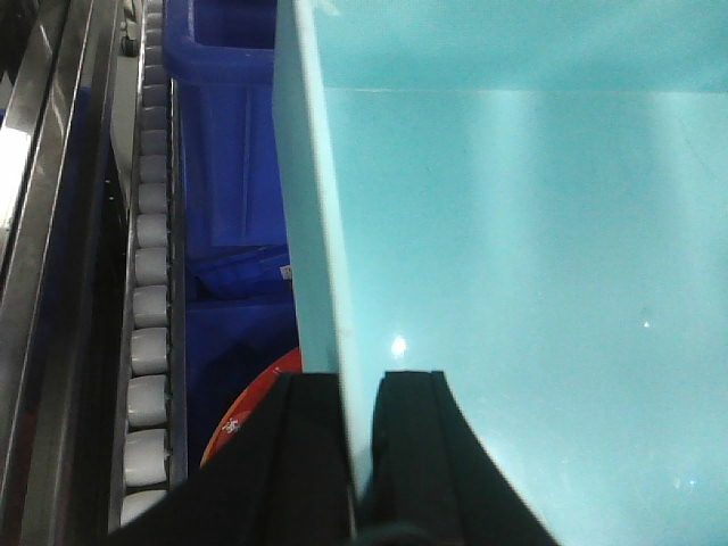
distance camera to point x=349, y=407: 3.9 inches
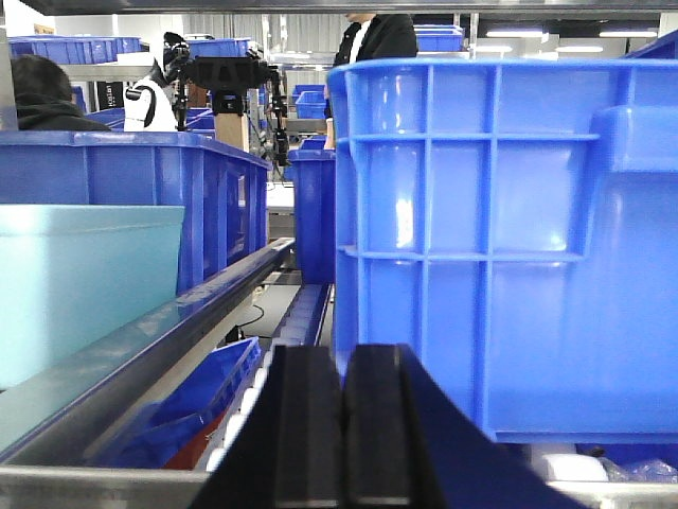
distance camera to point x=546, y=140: 8.5 inches
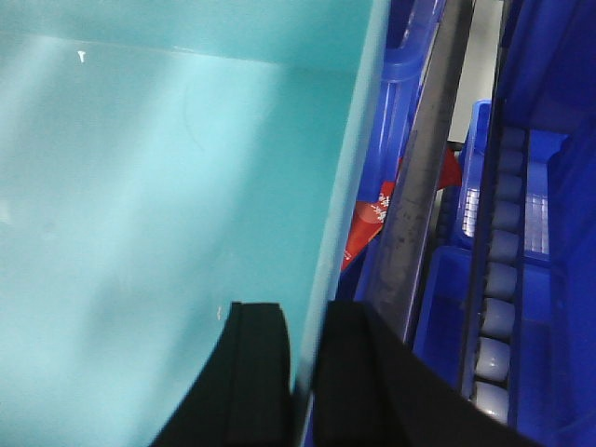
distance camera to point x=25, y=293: 8.6 inches
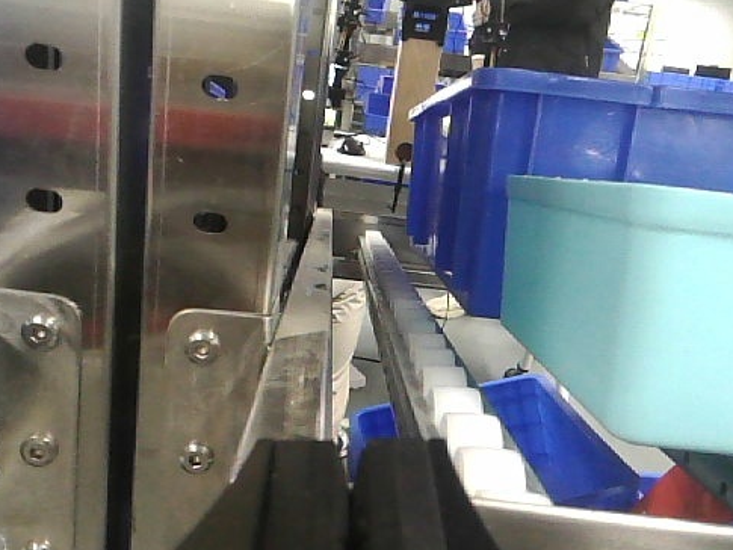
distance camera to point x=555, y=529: 9.1 inches
